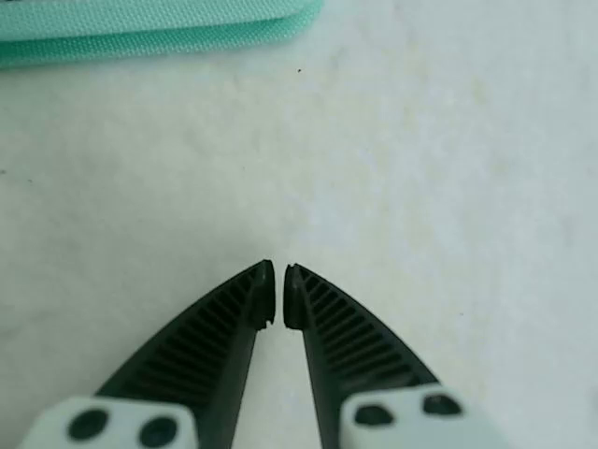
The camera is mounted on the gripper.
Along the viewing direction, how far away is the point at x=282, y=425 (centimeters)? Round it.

15 cm

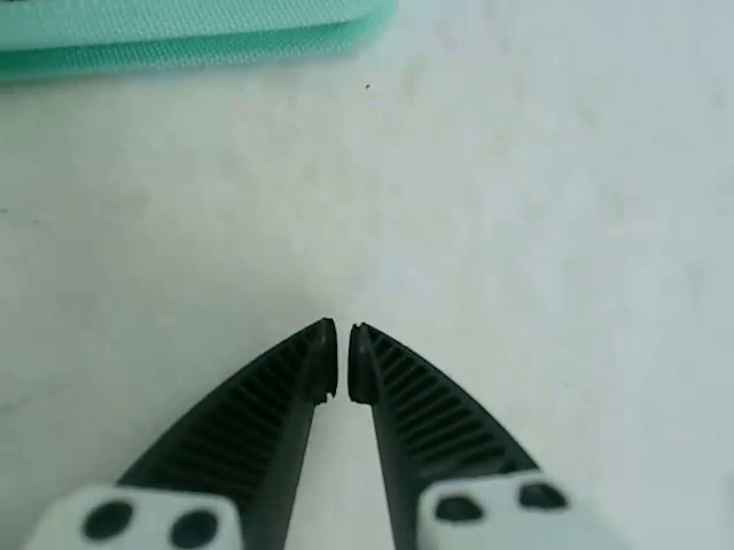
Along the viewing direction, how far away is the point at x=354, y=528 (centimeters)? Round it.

16 cm

